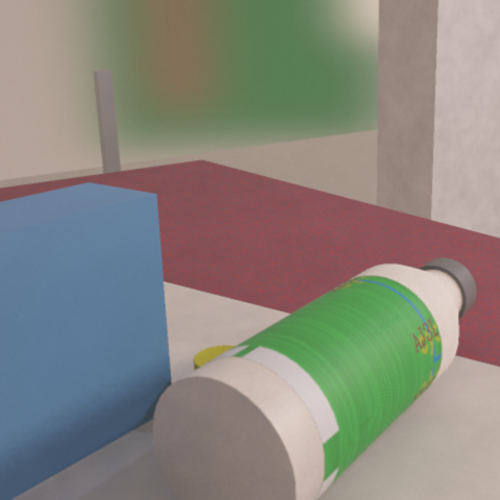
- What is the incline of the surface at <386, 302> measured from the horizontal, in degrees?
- About 26 deg
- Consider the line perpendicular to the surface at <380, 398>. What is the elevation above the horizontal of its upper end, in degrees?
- About 9 deg
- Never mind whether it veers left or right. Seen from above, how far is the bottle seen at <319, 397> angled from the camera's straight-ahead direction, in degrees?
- About 38 deg
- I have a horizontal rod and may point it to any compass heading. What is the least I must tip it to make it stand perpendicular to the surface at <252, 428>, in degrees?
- About 0 deg
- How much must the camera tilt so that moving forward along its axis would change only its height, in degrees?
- About 73 deg
